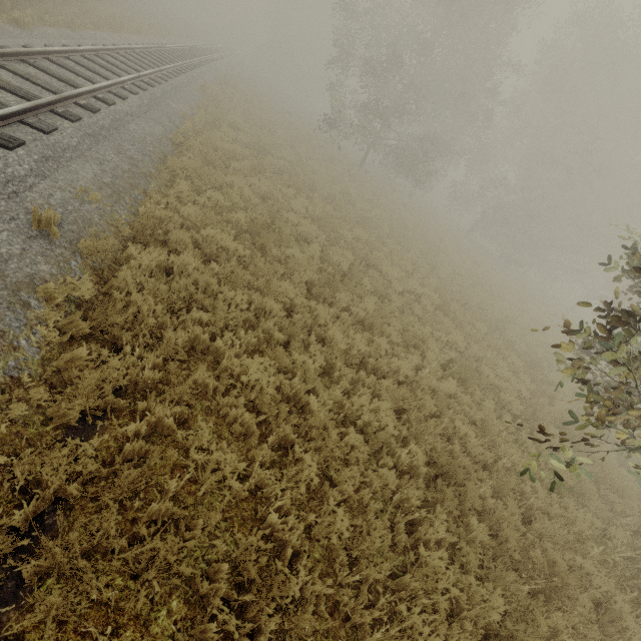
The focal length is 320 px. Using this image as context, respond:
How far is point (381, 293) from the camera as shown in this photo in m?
10.5

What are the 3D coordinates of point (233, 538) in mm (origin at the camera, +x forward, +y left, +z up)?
(3529, 954, -2399)

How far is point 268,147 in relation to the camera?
16.4m

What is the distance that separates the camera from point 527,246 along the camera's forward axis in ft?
101

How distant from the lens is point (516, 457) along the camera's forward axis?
266 inches

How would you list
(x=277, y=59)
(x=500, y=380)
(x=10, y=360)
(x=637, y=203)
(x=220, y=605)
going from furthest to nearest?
(x=277, y=59) → (x=637, y=203) → (x=500, y=380) → (x=10, y=360) → (x=220, y=605)

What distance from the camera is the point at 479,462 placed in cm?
688

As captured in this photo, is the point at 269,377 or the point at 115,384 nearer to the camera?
the point at 115,384

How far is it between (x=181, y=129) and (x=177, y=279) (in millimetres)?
8821

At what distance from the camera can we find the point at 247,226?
27.5 feet

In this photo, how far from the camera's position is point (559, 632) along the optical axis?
443 cm

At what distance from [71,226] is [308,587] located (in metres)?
5.89

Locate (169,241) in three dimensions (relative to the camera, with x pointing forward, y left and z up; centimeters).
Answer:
(656, 309, 161)

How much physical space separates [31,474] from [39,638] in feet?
4.02

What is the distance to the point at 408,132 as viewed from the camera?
24.1m

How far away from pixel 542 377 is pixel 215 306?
12.8 metres

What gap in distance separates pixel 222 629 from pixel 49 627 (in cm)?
139

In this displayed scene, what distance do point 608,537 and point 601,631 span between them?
2255mm

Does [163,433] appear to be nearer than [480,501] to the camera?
Yes

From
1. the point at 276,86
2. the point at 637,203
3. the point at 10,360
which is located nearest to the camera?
the point at 10,360

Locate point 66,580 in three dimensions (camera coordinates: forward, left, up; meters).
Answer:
(2.69, 2.13, -2.18)

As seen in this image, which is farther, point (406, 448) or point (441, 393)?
point (441, 393)
